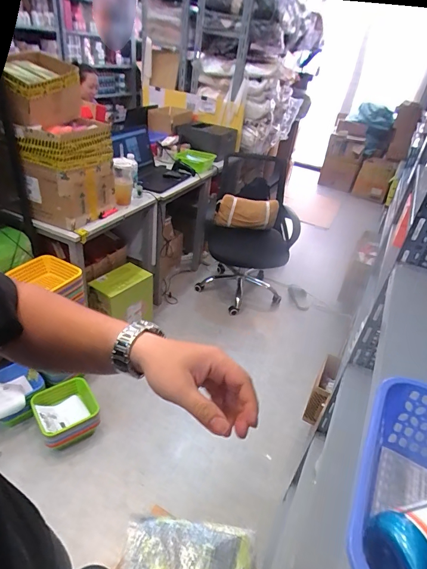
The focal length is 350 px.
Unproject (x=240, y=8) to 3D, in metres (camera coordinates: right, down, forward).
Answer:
(0.158, -1.605, 2.032)

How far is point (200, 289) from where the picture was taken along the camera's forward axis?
2367 mm

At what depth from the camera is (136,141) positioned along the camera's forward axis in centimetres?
201.7

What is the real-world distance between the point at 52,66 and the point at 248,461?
1744 millimetres

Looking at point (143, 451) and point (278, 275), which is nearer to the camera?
point (143, 451)

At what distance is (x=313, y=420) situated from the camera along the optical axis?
146.9 centimetres

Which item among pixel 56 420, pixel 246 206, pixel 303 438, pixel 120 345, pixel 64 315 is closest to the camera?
pixel 120 345

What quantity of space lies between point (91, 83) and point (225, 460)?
2503 millimetres

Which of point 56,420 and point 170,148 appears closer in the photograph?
point 56,420

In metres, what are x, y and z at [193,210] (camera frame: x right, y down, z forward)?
(-0.136, -0.506, 2.382)

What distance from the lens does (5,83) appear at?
1175 millimetres

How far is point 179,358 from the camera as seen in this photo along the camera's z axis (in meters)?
0.354

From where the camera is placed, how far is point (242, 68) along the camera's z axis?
7.412ft

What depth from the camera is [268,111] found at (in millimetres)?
2430

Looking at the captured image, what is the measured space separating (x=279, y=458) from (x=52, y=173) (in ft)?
4.713

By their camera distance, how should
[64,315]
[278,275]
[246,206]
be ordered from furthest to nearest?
1. [278,275]
2. [246,206]
3. [64,315]

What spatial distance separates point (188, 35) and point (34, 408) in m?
2.417

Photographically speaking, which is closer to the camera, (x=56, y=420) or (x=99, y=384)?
(x=56, y=420)

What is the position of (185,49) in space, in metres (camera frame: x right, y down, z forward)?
(-0.187, -1.586, 2.354)

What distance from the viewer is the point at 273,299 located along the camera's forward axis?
7.460 feet

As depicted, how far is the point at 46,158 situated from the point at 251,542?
1378 millimetres

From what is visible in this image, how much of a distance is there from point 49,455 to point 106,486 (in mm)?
248

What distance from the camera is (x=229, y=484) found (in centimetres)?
139.0
